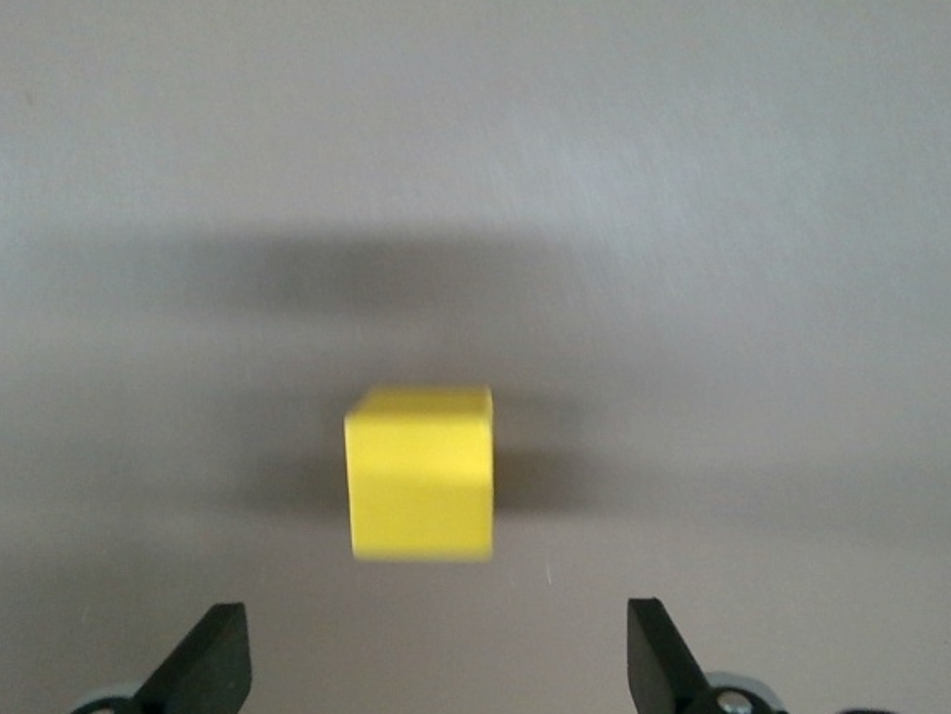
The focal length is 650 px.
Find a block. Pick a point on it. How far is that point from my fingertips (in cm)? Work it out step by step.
Where the fingertips would meet: at (438, 614), depth ≈ 16.4 cm
Block: at (419, 442), depth ≈ 22.0 cm
Ahead = object depth − fingertip depth = 22.0 − 16.4 = 5.6 cm
Right of the fingertips ≈ -1.0 cm
Down from the fingertips ≈ -3.8 cm
Straight-line distance = √(ahead² + right² + down²) = √(5.6² + (-1.0)² + (-3.8)²) = 6.8 cm
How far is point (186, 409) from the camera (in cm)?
27.4
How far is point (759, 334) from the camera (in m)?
0.260
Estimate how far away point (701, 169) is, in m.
0.249
